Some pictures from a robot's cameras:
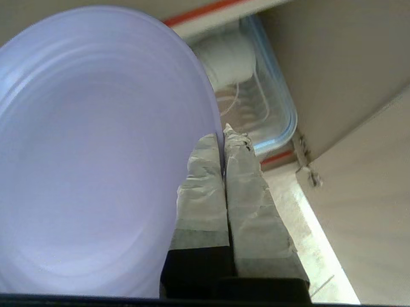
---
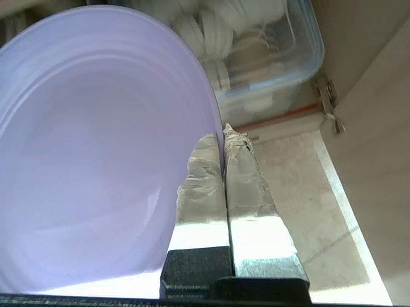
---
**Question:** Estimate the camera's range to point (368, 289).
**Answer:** Around 568 mm.

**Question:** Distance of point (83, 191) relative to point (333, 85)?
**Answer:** Around 417 mm.

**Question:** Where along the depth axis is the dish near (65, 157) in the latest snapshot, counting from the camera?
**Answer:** Around 179 mm.

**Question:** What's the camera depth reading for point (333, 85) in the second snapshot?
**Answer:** Around 445 mm.

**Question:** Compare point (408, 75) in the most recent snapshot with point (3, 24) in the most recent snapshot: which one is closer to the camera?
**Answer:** Point (408, 75) in the most recent snapshot.

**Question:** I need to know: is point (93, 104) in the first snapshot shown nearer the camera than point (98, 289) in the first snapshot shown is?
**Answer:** Nope.

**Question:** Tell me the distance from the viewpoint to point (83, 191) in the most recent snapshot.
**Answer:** Around 171 mm.

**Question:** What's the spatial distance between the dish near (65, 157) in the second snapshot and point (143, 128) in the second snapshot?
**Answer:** Around 60 mm.

